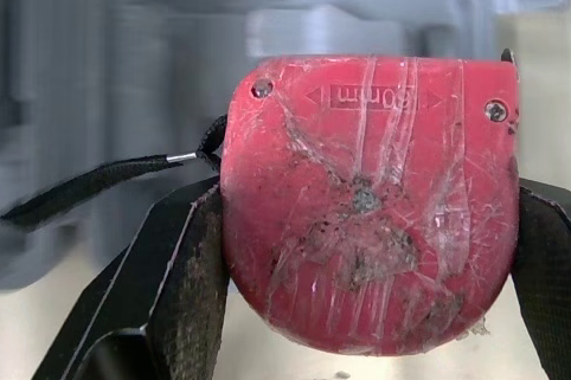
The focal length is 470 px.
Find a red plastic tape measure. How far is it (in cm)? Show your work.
Pixel: (369, 178)
Edges: (370, 57), (370, 354)
Size in the image = 354 - 57 = 297 px
Real size ≈ 5.4 cm
Distance from the camera = focal length · real size / size in the image = 470 · 5.4 / 297 = 8.5 cm
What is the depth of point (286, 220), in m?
0.084
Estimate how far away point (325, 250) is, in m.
0.082
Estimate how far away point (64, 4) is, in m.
0.143
